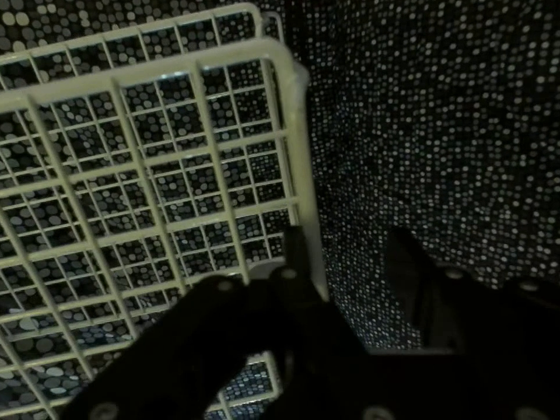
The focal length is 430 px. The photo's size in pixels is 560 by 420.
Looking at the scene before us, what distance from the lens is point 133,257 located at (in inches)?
21.78

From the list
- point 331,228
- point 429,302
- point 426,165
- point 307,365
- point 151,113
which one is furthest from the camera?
point 331,228

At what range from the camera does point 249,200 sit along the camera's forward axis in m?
0.548

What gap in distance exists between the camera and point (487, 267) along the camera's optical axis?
0.397 m

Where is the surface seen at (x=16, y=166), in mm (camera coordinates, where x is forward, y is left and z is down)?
(495, 310, -51)

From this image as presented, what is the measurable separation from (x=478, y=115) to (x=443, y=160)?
0.168 feet

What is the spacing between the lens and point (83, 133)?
0.481m

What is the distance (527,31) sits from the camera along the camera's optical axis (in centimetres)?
31.1

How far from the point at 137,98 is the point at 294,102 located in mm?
368

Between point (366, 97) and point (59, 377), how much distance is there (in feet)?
1.891

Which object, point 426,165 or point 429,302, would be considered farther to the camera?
point 426,165

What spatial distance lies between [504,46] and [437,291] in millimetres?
276

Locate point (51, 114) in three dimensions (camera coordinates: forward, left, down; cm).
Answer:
(47.3, 25.6, -10.8)

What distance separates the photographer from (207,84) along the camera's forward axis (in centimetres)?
47.6

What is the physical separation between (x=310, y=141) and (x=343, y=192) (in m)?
0.079

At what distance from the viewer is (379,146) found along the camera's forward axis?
0.440m

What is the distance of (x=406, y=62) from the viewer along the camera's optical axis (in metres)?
0.384

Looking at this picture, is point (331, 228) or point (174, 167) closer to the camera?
point (174, 167)

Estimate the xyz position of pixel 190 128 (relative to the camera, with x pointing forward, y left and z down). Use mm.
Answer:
(492, 104, -95)

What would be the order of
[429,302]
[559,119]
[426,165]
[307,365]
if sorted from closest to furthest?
1. [307,365]
2. [429,302]
3. [559,119]
4. [426,165]

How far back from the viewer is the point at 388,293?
0.512m

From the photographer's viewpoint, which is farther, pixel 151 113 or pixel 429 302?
pixel 151 113

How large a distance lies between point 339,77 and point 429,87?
11.6 cm
